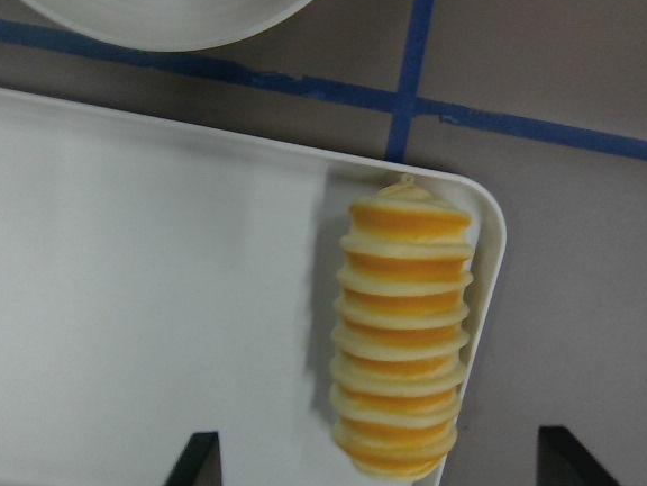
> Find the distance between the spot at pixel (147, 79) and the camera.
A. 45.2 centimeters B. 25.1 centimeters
B
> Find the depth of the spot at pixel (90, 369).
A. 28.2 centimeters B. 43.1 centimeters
A
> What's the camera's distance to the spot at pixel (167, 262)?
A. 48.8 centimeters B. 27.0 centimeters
B
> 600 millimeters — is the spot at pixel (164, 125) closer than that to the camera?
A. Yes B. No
A
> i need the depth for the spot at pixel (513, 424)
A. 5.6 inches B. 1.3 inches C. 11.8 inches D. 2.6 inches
C
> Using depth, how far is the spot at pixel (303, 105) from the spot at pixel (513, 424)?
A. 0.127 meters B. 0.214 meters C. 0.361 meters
B
